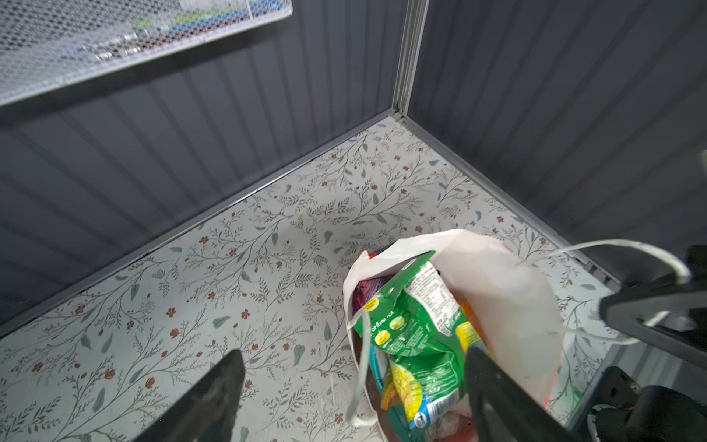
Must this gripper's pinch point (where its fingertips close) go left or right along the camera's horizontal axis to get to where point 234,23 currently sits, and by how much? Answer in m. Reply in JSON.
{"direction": "left", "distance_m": 0.144}

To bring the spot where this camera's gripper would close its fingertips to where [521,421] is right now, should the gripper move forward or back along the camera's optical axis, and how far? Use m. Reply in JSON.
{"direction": "back", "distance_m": 0.031}

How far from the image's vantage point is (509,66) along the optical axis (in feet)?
1.696

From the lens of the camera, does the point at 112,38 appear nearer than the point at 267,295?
Yes

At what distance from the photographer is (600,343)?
1.474 feet

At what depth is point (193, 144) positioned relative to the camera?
487mm

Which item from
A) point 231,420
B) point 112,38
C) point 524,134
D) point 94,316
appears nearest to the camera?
point 231,420

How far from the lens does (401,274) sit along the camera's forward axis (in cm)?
29.2

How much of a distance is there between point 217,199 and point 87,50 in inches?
15.09

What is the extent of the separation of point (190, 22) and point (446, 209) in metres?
0.547

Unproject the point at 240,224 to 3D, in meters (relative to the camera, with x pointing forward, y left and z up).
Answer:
(0.568, 0.258, -0.010)

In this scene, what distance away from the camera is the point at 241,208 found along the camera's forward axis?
1.933 ft

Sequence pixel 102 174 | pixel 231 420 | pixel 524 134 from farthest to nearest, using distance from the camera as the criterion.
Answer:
pixel 524 134
pixel 102 174
pixel 231 420

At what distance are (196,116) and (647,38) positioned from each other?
730 millimetres

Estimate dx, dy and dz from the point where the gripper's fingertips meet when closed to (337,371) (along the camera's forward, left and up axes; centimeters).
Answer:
(33.2, 2.8, -19.3)

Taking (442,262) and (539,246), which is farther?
(539,246)

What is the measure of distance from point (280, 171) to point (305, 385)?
0.460 meters

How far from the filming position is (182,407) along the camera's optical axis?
0.067 meters

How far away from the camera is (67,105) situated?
0.346m

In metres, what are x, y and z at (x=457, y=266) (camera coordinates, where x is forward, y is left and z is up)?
(0.315, -0.133, -0.055)

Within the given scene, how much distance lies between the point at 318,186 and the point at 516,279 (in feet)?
1.523

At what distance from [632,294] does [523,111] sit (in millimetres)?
498

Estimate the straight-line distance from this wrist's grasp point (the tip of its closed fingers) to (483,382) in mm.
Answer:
45

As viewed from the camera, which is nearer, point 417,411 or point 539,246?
point 417,411

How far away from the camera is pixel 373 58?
64.1 centimetres

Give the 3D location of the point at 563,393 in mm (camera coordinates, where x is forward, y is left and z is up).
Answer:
(412, -352, -271)

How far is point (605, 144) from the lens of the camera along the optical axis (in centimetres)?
45.6
